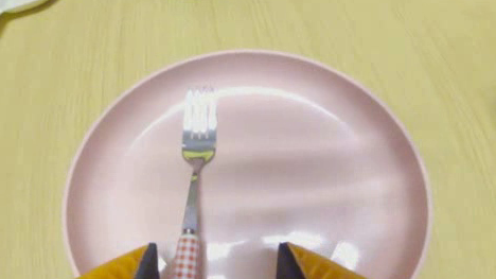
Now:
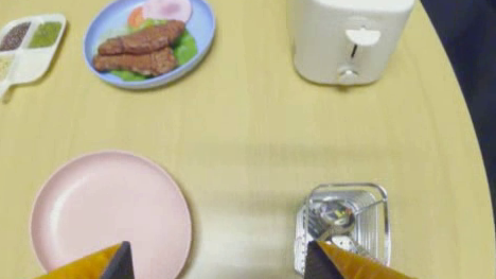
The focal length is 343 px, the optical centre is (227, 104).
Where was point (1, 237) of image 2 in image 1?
[1, 264]
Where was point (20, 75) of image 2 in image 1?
[16, 1]
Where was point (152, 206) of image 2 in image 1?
[320, 139]
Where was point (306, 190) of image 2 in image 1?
[495, 86]
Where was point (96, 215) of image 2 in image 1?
[212, 180]
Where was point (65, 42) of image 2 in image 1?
out of view
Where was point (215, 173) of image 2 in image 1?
[389, 76]
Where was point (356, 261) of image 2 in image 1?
on the gripper
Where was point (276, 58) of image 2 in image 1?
out of view
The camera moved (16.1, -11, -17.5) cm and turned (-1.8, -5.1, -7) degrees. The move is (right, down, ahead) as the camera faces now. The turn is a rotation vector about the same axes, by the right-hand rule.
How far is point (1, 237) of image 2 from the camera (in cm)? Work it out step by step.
Same point in image 1: (1, 264)
Lens distortion: too large to triangulate
Depth ≈ 35.8 cm
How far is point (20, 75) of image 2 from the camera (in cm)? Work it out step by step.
Same point in image 1: (16, 1)
Lens distortion: too large to triangulate
Depth ≈ 48.7 cm
